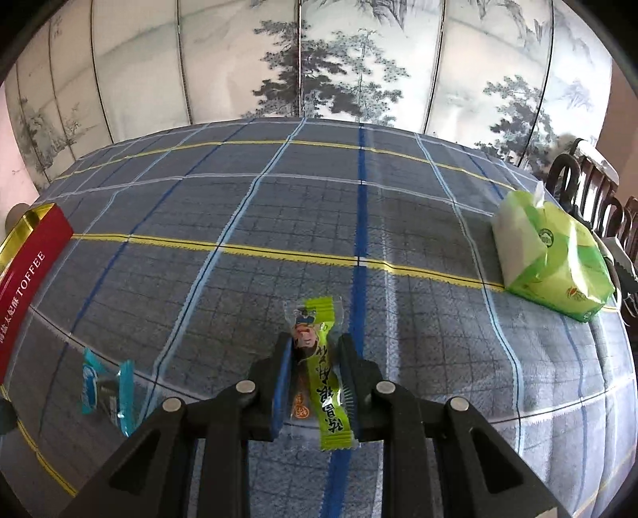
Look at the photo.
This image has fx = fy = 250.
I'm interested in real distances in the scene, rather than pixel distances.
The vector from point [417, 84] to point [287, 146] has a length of 74.5 cm.
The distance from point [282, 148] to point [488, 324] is 30.3 cm.
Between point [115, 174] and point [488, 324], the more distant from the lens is point [115, 174].
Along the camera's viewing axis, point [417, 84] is 63.2 cm out.
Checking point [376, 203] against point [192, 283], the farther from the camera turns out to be point [376, 203].
